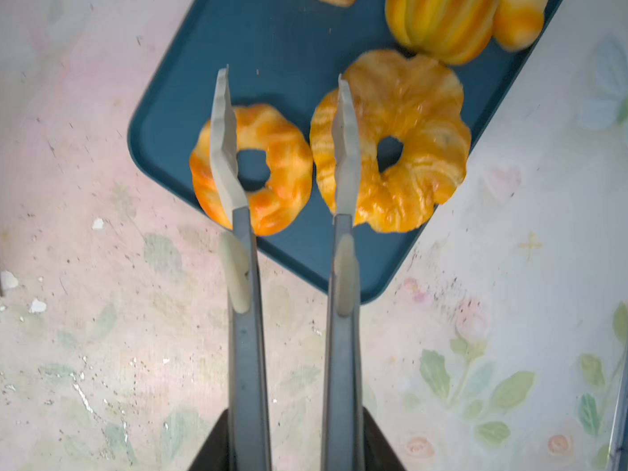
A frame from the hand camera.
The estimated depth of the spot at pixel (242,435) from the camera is 7 cm.
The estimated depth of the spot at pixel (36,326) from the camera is 26 cm.
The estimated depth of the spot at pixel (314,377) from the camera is 30 cm.
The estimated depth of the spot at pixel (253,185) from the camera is 28 cm.
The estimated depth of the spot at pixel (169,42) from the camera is 27 cm.
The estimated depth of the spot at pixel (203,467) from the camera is 7 cm.
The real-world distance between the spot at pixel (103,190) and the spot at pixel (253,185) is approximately 14 cm.
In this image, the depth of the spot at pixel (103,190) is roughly 27 cm.
